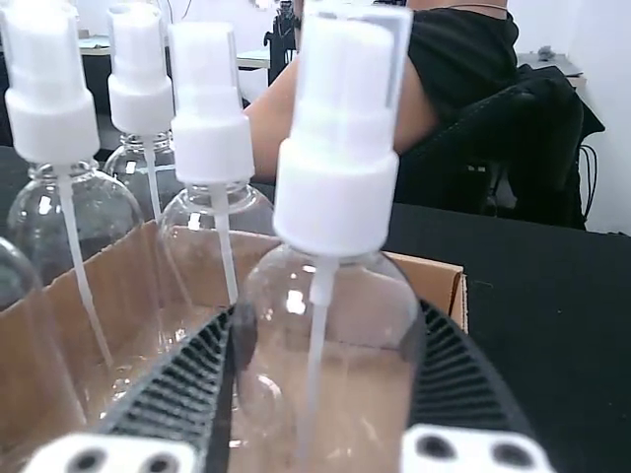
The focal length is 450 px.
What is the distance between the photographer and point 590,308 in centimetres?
24.4

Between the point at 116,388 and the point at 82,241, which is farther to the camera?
the point at 116,388

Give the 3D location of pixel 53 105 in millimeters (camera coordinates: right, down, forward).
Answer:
(-70, -34, 123)

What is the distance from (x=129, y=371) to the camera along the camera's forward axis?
7.60 inches

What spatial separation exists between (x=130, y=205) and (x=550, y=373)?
19.5cm

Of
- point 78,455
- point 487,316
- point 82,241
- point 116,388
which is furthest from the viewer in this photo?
point 487,316

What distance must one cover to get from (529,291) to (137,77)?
22.9cm

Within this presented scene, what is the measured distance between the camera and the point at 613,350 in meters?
0.219

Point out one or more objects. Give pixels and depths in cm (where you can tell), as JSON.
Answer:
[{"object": "capped bottle", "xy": [331, 325]}, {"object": "box", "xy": [438, 274], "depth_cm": 19.1}]

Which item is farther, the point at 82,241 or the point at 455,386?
the point at 82,241

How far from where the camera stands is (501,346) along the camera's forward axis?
22.1cm

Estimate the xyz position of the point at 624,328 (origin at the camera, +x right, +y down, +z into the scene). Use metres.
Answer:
(0.163, 0.051, 0.232)

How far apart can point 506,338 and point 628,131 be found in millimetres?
1361

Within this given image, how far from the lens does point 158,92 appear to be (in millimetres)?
161

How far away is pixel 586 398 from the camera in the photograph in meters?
0.194

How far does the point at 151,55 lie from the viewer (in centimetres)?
15.6

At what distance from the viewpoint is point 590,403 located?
0.192 meters

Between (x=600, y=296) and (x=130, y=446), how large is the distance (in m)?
0.264
